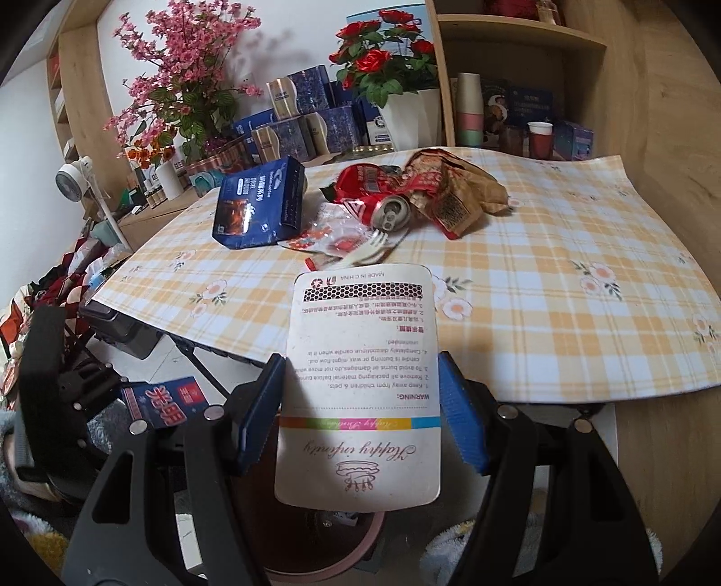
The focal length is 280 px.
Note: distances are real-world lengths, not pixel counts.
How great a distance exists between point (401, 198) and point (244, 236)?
9.83 inches

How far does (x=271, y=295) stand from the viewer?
301 millimetres

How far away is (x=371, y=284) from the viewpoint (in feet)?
0.42

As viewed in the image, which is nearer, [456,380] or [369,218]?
[456,380]

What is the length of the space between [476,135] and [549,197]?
0.30 metres

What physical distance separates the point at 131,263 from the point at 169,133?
81.1 centimetres

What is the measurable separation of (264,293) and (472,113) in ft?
1.99

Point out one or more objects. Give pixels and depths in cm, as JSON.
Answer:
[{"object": "crushed red can", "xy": [383, 208], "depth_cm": 30.9}, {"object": "white card packet", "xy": [361, 383], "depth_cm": 10.5}, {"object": "tabletop", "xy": [563, 271], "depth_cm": 24.1}, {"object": "blue carton", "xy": [262, 208], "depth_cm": 40.4}, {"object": "white plastic fork", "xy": [367, 250], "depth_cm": 30.8}]

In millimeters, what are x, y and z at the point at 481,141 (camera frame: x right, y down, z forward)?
(302, -370, 578)

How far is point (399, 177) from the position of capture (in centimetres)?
32.5

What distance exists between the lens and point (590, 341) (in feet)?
0.57

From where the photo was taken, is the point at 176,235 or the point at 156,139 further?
the point at 156,139

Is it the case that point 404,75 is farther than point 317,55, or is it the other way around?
point 317,55

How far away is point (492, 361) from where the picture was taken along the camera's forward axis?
0.19 meters

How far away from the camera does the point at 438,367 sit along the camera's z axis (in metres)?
0.11

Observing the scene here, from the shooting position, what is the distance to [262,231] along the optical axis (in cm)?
39.4

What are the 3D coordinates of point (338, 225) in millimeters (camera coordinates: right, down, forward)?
(-31, -88, 375)

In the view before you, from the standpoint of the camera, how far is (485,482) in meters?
0.47
